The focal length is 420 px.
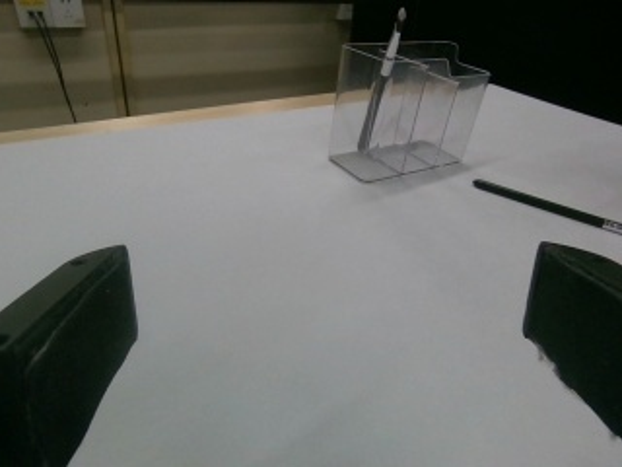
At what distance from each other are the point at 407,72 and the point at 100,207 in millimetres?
246

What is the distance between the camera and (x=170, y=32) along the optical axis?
137.5 cm

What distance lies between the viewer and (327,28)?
5.669 ft

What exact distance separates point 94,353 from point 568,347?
0.290 feet

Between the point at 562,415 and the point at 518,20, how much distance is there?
47.48 inches

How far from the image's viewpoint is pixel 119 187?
318 mm

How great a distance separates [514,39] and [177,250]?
3.949ft

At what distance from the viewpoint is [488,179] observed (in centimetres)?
39.7

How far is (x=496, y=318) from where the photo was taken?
9.56 inches

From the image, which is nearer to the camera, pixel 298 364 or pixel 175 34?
pixel 298 364

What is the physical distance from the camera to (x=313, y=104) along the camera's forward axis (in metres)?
0.600

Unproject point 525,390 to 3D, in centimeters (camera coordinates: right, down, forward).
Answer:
(10.1, 7.4, 20.4)

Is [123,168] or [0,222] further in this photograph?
[123,168]

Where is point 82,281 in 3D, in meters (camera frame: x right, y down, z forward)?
(-0.040, 0.008, 0.072)

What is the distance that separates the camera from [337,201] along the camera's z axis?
0.334 m

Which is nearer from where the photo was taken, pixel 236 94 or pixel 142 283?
pixel 142 283

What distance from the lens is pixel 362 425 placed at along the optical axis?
7.04 inches
